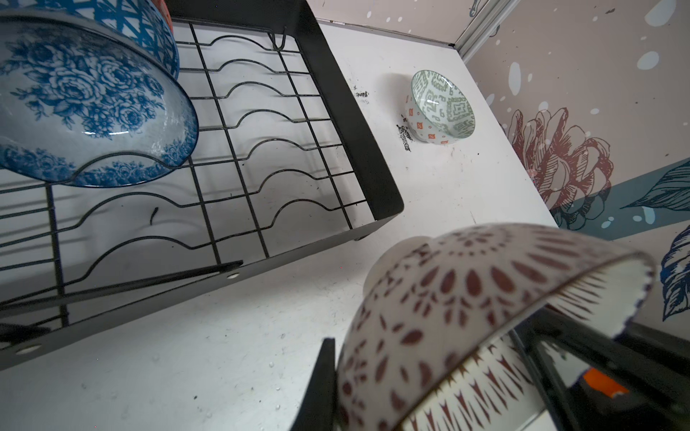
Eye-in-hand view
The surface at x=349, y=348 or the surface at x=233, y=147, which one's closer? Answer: surface at x=349, y=348
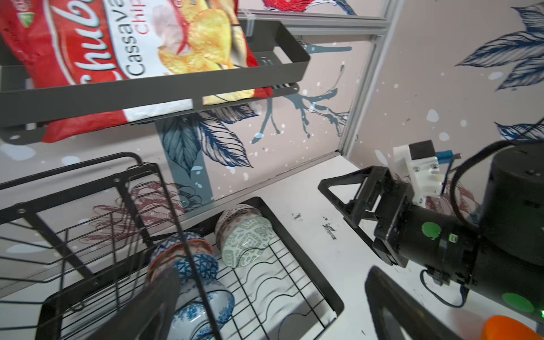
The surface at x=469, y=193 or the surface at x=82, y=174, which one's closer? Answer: surface at x=82, y=174
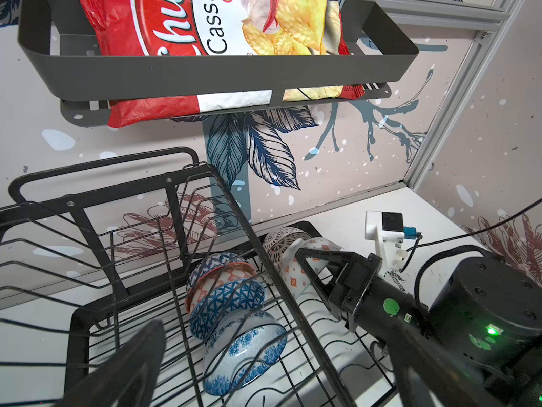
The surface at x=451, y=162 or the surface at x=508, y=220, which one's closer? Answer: surface at x=508, y=220
